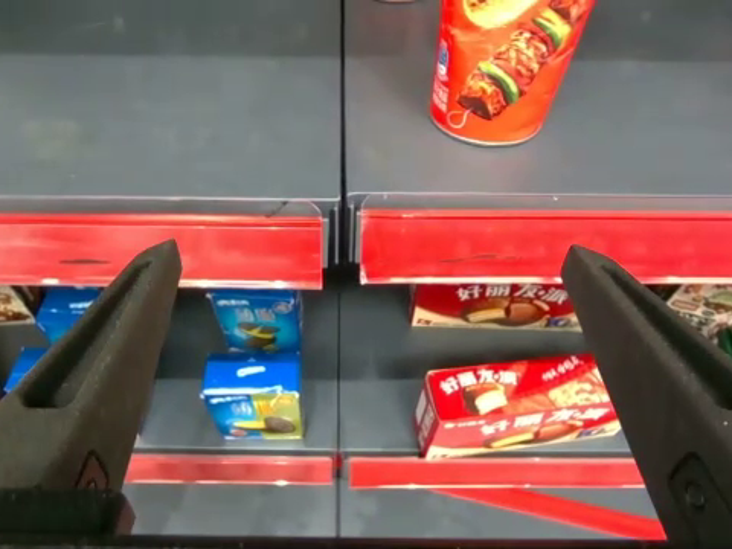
From the viewpoint of this photo, the spot at pixel (667, 121) is 29.6 centimetres away.
Of the pair the spot at pixel (266, 406) and the spot at pixel (609, 508), the one farther out is the spot at pixel (609, 508).
The spot at pixel (52, 374) is at a depth of 7.9 centimetres.
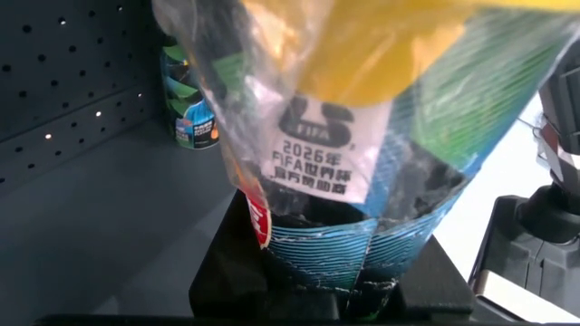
From the viewpoint of this photo, the spot at pixel (110, 294) is 25.0 centimetres away.
Of the pair the spot at pixel (196, 256) and the spot at pixel (130, 91), the one farther out is the spot at pixel (130, 91).
The spot at pixel (177, 191) is at a depth of 32.6 centimetres.
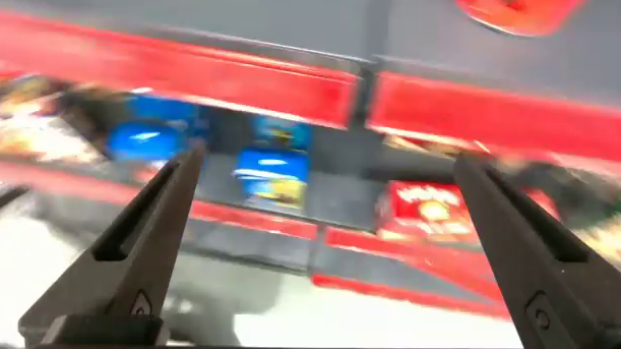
From the viewpoint of this photo, the spot at pixel (110, 287) is 6.8 centimetres away.
Of the pair the spot at pixel (541, 309) and the spot at pixel (435, 191), the one farther out is the spot at pixel (435, 191).
The spot at pixel (519, 257) is at a depth of 8.8 centimetres.
